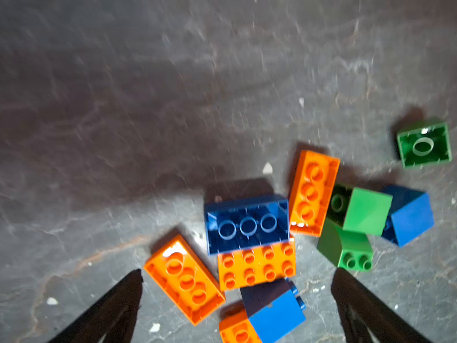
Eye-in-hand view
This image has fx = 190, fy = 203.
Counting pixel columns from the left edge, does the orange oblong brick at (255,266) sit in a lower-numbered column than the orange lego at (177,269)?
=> No
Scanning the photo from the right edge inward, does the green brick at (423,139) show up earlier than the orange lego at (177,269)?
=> Yes
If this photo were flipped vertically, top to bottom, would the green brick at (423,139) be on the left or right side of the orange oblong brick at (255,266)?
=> Right
